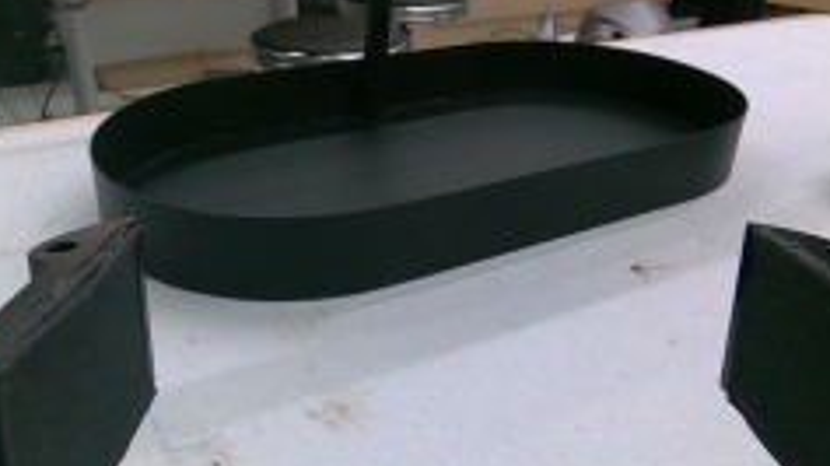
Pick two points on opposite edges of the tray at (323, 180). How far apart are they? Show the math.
True size ≈ 25.8 cm
Edge pixels: (102, 209), (738, 127)
Size in pixels = √((738 - 102)² + (209 - 127)²) = 641 px
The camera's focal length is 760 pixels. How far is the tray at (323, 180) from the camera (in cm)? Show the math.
Depth = focal length · true size / size in pixels = 760 · 25.8 / 641 = 30.6 cm
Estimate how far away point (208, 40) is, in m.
1.97
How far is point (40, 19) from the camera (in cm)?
250.1
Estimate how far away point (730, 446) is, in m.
0.19
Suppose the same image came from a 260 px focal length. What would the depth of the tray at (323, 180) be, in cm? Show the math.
Depth = focal length · true size / size in pixels = 260 · 25.8 / 641 = 10.5 cm
